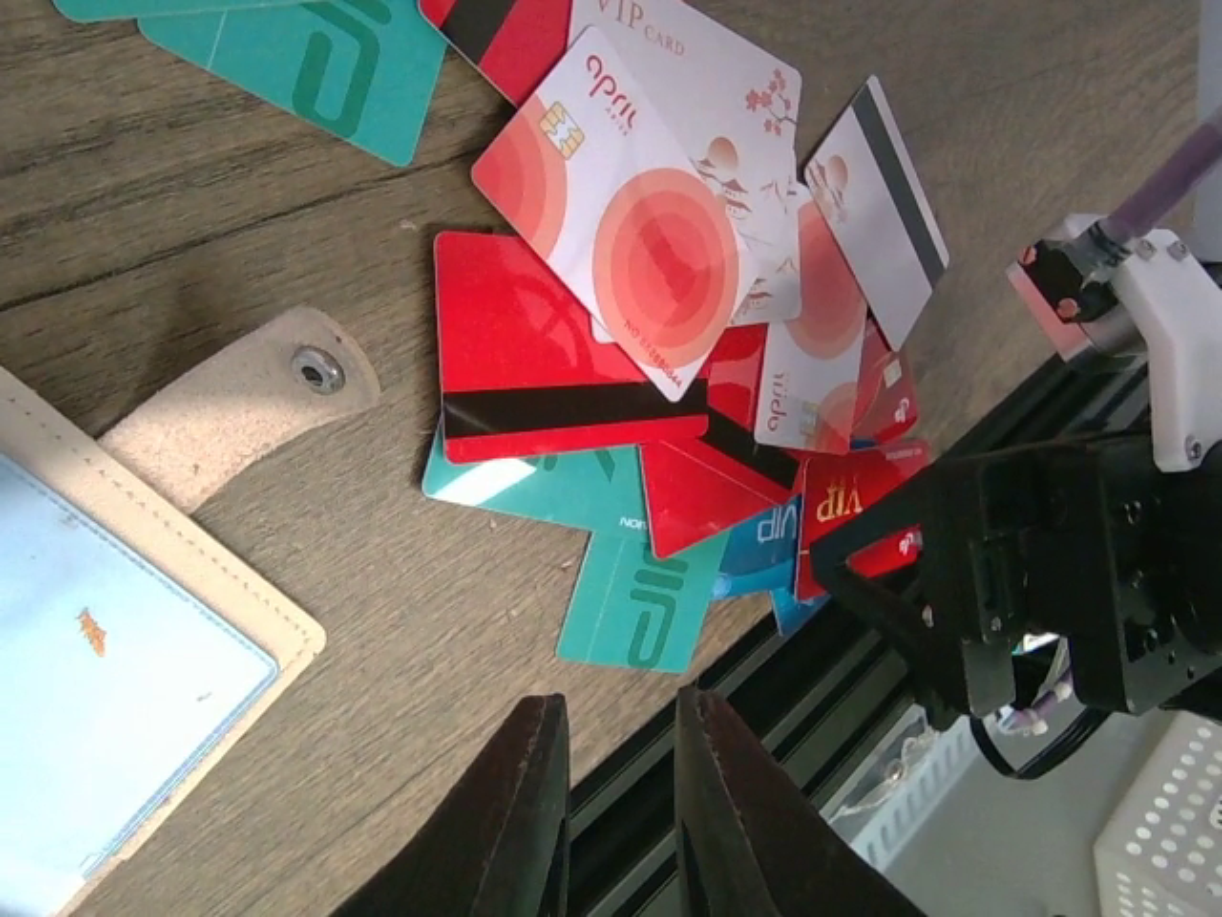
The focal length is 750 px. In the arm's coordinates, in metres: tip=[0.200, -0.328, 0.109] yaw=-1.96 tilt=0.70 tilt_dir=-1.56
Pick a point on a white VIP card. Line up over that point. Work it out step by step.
White VIP card: pixel (587, 172)
Going straight down, the gripper lands at: (353, 554)
Error right in the picture ≈ 0.063 m
Error up in the picture ≈ 0.089 m
Picture right, in the arm's axes = (cos(yaw), sin(yaw)) = (cos(-1.96), sin(-1.96)) = (-0.379, -0.925)
Picture up, in the arm's axes = (-sin(yaw), cos(yaw)) = (0.925, -0.379)
Move = error right × picture right + error up × picture up = 0.063 × (-0.379, -0.925) + 0.089 × (0.925, -0.379) = (0.058, -0.092) m
Goal = tip + move = (0.200, -0.328) + (0.058, -0.092) = (0.258, -0.420) m
Distance to move = √(0.058² + (-0.092)²) = 0.109 m
Lined up before moving (within 0.02 m)? 0.109 ≥ 0.02, so no
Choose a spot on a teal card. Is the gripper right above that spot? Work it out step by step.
Teal card: pixel (638, 606)
Going straight down, the gripper lands at: (353, 554)
Error right in the picture ≈ 0.085 m
Error up in the picture ≈ -0.033 m
Picture right, in the arm's axes = (cos(yaw), sin(yaw)) = (cos(-1.96), sin(-1.96)) = (-0.379, -0.925)
Picture up, in the arm's axes = (-sin(yaw), cos(yaw)) = (0.925, -0.379)
Move = error right × picture right + error up × picture up = 0.085 × (-0.379, -0.925) + (-0.033) × (0.925, -0.379) = (-0.063, -0.066) m
Goal = tip + move = (0.200, -0.328) + (-0.063, -0.066) = (0.137, -0.394) m
Distance to move = √((-0.063)² + (-0.066)²) = 0.091 m
Lined up (within 0.02 m)? 0.091 ≥ 0.02, so no
